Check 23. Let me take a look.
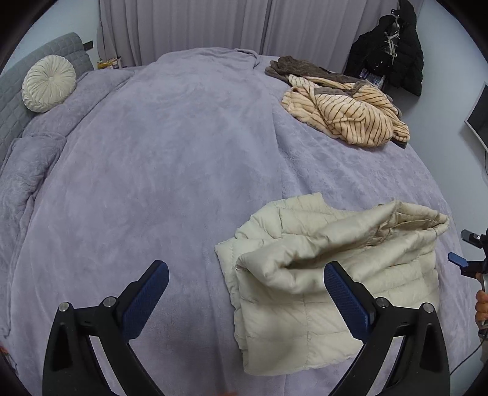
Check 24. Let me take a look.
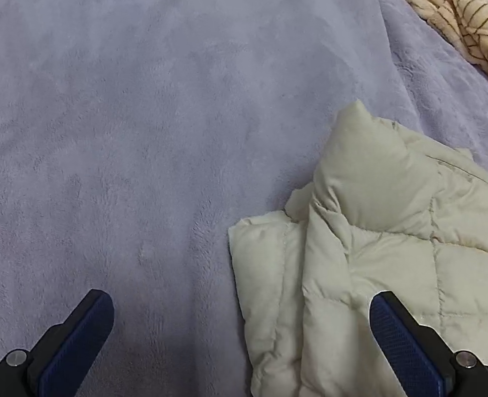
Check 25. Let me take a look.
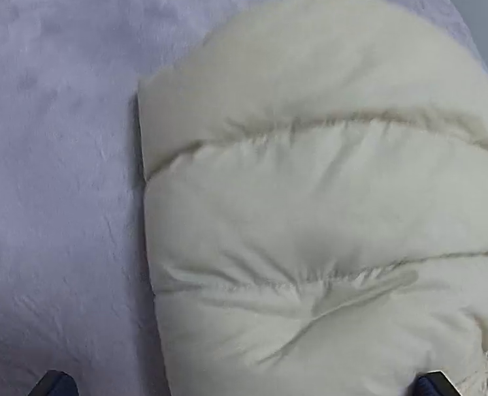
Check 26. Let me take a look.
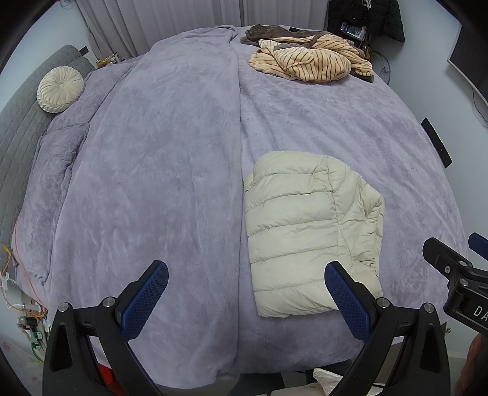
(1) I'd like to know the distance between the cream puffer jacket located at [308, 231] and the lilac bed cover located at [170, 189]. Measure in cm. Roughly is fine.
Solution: around 31 cm
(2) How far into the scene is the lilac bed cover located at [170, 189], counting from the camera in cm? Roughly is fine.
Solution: around 41 cm
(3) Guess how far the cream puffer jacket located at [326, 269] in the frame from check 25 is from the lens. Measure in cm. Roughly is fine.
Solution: around 12 cm
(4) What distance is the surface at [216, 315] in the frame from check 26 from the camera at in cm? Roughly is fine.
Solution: around 31 cm
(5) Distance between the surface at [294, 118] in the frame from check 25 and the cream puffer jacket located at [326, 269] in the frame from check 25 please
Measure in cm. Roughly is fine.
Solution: around 5 cm
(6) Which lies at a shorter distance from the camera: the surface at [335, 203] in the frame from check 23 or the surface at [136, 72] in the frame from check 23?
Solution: the surface at [335, 203] in the frame from check 23
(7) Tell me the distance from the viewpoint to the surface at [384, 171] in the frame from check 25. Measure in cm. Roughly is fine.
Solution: around 12 cm
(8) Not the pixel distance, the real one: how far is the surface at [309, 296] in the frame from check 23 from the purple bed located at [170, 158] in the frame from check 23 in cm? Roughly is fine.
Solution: around 34 cm
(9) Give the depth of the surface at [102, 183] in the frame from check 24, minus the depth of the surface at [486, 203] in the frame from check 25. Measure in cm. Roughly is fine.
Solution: 3 cm
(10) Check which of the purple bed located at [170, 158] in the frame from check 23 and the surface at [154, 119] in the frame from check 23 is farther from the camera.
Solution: the surface at [154, 119] in the frame from check 23
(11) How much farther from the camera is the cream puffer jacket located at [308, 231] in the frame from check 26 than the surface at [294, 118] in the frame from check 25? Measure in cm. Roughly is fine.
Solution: 15 cm
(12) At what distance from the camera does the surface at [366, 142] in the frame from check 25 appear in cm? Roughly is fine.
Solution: around 12 cm
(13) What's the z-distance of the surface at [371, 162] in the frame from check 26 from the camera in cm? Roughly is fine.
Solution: around 42 cm
